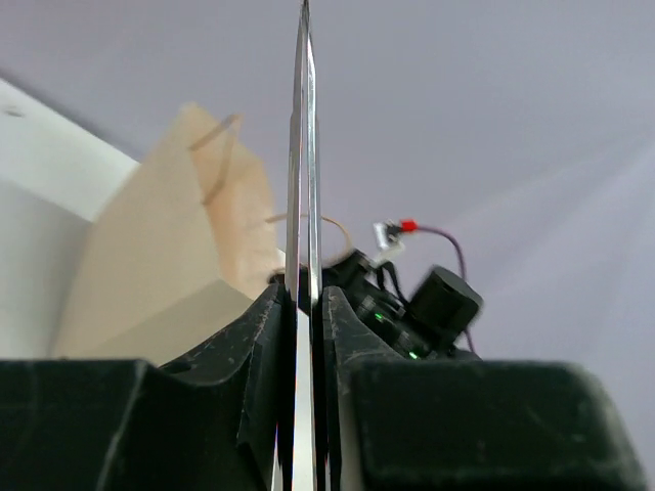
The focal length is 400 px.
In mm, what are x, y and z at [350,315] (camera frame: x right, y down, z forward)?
(9, 18, 112)

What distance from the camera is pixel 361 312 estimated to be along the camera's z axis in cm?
45.9

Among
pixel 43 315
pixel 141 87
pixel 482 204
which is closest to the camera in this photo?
pixel 43 315

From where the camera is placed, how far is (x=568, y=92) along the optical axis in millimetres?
769

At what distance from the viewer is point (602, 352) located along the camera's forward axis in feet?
2.471

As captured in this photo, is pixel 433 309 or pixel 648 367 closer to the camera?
pixel 433 309

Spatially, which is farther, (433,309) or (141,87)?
(141,87)

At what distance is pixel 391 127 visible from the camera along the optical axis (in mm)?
809

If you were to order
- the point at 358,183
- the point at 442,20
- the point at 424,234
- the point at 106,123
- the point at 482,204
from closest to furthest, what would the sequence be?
the point at 442,20 < the point at 106,123 < the point at 358,183 < the point at 482,204 < the point at 424,234

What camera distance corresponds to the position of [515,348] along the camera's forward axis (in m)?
0.850

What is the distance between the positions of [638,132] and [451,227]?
0.438 metres

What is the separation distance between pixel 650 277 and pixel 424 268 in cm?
47.4

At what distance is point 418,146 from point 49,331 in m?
0.741

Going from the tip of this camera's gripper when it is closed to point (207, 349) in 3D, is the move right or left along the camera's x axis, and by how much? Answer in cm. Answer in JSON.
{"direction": "left", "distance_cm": 1.9}

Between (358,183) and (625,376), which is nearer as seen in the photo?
(625,376)

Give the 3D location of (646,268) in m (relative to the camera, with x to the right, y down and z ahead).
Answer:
(0.626, 0.037, 0.762)

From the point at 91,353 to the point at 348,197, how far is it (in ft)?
2.162

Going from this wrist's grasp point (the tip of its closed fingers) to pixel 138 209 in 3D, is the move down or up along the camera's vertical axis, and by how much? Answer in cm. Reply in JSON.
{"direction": "up", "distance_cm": 6.8}

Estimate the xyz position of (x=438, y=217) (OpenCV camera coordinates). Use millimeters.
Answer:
(317, -86, 1073)

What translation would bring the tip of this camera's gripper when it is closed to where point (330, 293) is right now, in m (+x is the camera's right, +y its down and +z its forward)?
(0.009, -0.002, -0.016)

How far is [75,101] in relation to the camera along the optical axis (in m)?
0.707

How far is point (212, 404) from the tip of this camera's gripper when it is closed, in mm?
101

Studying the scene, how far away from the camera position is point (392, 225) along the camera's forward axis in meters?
0.492

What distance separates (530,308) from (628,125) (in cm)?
43.7

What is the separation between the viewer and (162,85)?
695 millimetres

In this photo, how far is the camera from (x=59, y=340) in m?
0.542

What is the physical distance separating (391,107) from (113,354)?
626 millimetres
